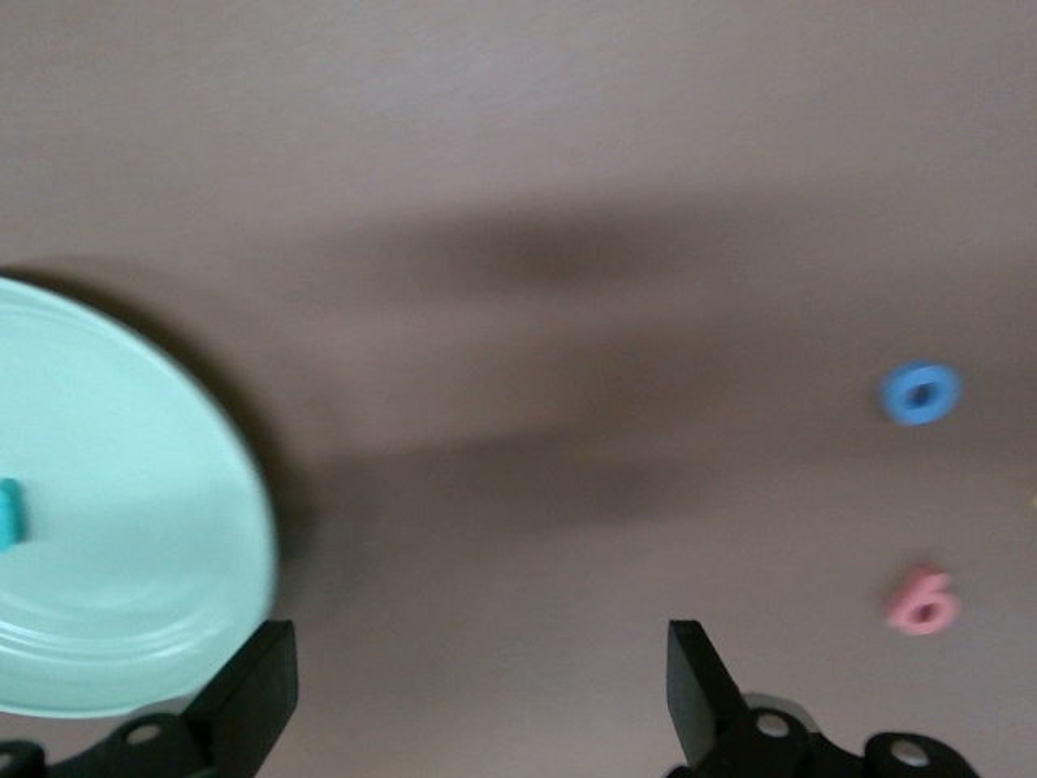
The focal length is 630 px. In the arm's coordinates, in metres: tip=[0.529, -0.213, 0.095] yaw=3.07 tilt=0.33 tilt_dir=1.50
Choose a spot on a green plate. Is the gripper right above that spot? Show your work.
Green plate: at (138, 558)
Spot straight below the gripper: (497, 448)
Gap right in the picture ≈ -0.156 m
Gap up in the picture ≈ -0.047 m
Picture right, in the arm's axes = (cos(yaw), sin(yaw)) = (cos(3.07), sin(3.07)) = (-0.997, 0.072)
Picture up, in the arm's axes = (-sin(yaw), cos(yaw)) = (-0.072, -0.997)
Move = gap right · picture right + gap up · picture up = -0.156 · (-0.997, 0.072) + (-0.047) · (-0.072, -0.997) = (0.159, 0.036) m
Target = tip + move = (0.529, -0.213) + (0.159, 0.036) = (0.688, -0.177) m
Length of the move = √(0.159² + 0.036²) = 0.163 m
Lined up (within 0.02 m)? 0.163 ≥ 0.02, so no
